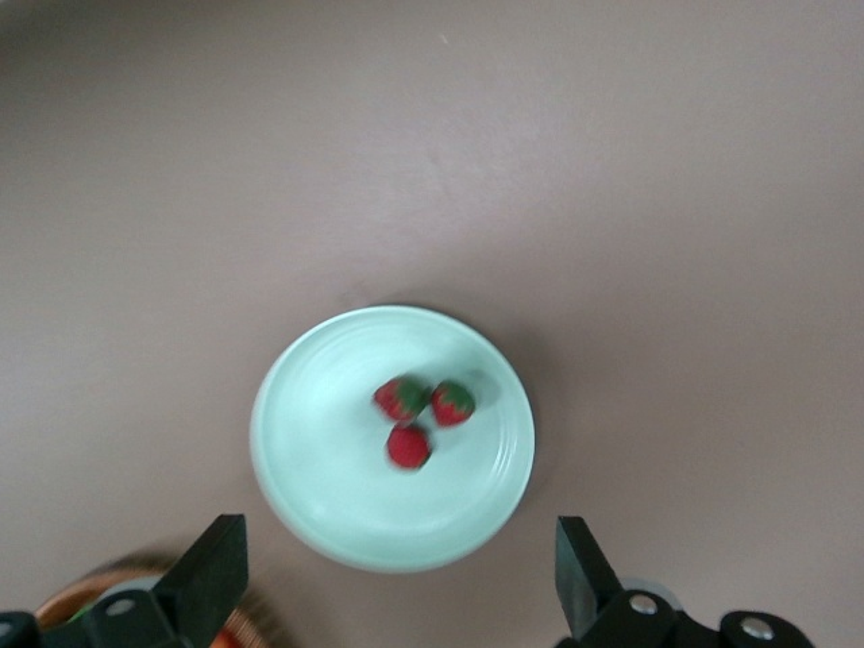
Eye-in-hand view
Would the hand remain short of the plate at <309, 486> following a 10 centimetres forward move along its axis? yes
How far must I translate sideways so my jaws align with the plate at <309, 486>? Report lengths in centimetres. Answer in a sentence. That's 8.4 centimetres to the left.
